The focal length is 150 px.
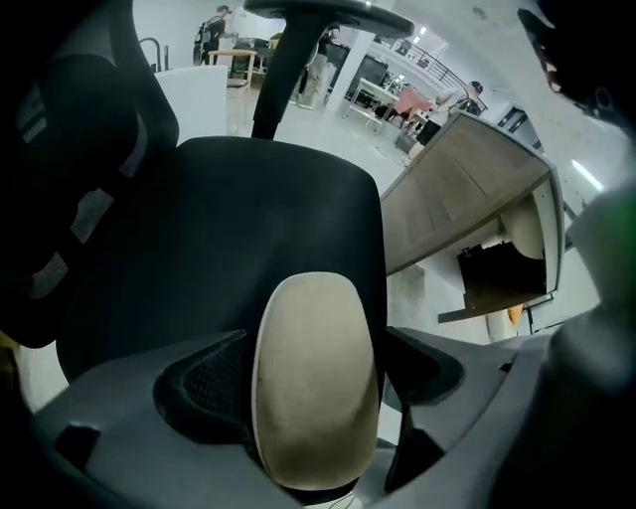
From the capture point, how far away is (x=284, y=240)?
183mm

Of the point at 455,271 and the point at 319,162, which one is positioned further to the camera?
the point at 455,271

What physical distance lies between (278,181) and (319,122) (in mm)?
2332

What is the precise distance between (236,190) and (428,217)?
1.578 ft

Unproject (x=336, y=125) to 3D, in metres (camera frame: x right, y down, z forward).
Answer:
(0.263, -1.989, 1.823)

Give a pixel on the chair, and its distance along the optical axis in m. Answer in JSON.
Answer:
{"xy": [248, 199], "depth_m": 0.190}

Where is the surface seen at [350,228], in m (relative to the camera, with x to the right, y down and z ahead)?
(0.045, -0.043, 0.211)

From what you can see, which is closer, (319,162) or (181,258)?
(181,258)

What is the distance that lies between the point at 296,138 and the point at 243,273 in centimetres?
169.7

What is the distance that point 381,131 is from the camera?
236.3cm

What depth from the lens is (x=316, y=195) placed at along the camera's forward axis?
215 mm

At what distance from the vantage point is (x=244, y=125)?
1.090 metres

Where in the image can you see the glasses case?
(316, 393)

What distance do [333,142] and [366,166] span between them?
1.599 ft

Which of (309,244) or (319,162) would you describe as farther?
(319,162)

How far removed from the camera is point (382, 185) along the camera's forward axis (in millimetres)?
1374

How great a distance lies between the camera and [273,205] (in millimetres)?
195

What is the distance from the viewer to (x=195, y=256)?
0.150 metres

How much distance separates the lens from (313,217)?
7.97 inches
